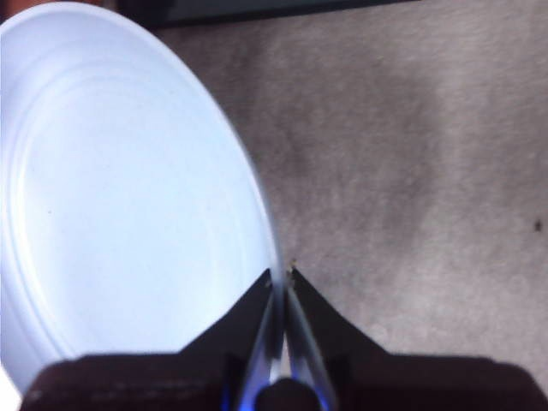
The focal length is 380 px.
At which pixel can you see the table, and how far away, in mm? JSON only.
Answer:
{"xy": [411, 172], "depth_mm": 205}

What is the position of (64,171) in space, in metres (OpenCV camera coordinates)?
(-0.103, -0.016, 0.186)

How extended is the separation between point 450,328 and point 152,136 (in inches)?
6.69

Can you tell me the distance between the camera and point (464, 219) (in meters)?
0.194

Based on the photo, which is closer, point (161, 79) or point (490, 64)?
point (161, 79)

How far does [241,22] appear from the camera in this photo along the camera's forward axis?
0.258 meters

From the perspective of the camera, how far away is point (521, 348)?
0.599 ft

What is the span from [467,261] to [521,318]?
34mm

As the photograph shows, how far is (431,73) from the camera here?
203 millimetres

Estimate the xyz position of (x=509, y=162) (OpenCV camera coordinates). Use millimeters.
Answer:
(110, -20, 186)

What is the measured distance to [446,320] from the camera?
19.7 cm

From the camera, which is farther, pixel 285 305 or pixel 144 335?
pixel 144 335

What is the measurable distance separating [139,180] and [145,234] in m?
0.025

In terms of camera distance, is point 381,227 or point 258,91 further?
point 258,91

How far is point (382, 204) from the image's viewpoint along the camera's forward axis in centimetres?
21.2

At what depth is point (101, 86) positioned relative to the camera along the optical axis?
0.163 m

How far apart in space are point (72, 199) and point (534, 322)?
22.6cm

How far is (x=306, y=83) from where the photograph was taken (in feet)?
0.772
